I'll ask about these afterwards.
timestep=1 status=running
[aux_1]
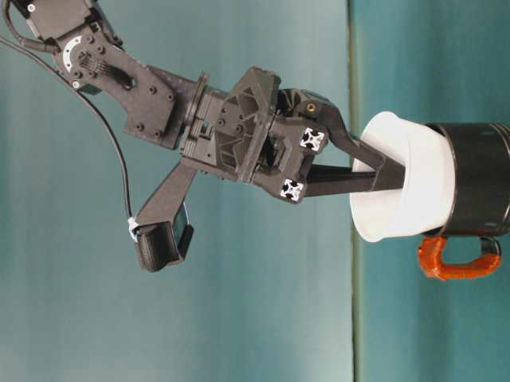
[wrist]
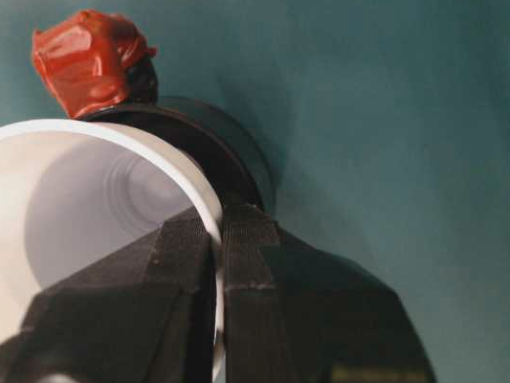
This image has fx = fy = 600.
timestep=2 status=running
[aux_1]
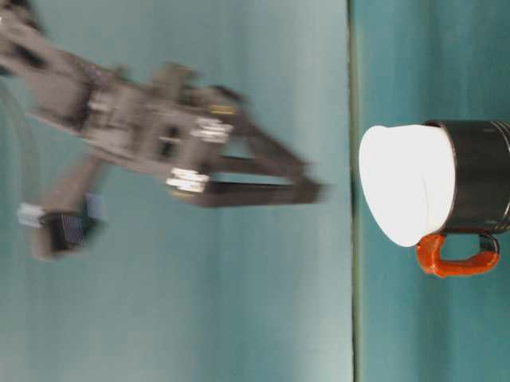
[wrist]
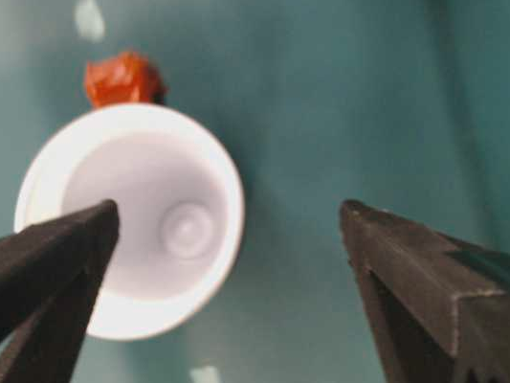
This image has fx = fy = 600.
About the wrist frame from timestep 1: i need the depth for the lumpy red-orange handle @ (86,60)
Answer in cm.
approx. 14.9 centimetres

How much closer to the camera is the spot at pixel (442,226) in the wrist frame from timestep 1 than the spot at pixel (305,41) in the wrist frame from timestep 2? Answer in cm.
5.7 centimetres

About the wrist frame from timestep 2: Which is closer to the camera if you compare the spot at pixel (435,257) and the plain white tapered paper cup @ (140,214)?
the spot at pixel (435,257)

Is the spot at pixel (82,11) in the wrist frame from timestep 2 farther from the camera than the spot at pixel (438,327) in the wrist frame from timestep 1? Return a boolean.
true

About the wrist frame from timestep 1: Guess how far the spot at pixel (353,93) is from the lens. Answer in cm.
approx. 22.0 centimetres

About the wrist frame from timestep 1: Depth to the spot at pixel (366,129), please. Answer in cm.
approx. 22.3 centimetres

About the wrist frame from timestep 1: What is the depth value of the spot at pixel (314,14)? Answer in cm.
approx. 21.6 centimetres

